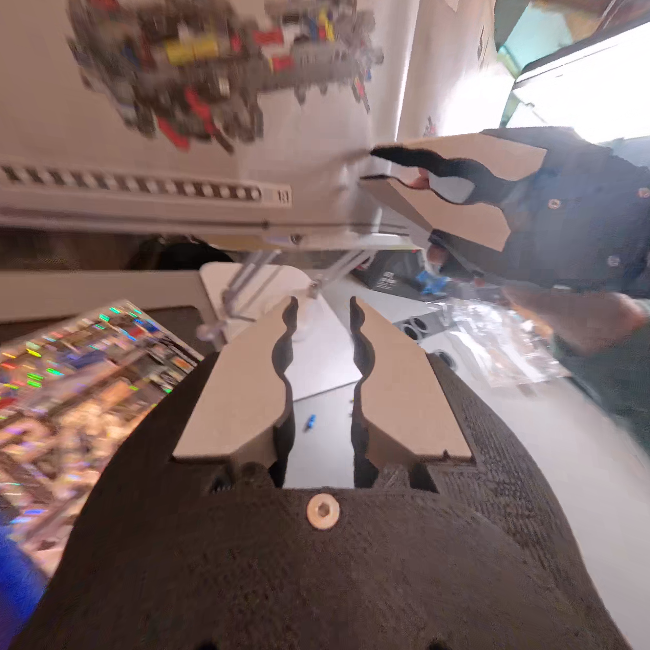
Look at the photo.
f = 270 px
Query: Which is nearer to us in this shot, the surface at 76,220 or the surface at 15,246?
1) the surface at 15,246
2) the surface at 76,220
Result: 2
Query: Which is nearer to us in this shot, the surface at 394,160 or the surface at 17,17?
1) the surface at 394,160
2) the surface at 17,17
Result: 2
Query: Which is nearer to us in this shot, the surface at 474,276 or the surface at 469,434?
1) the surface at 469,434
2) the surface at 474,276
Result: 1
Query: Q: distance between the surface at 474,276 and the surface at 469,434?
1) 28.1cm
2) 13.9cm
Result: 2
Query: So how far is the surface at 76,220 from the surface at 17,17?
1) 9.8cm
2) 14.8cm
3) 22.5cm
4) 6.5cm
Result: 4
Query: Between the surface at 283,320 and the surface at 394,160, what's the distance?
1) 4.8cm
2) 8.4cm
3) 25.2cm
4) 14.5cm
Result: 4
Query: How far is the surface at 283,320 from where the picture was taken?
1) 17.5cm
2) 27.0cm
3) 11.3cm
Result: 3
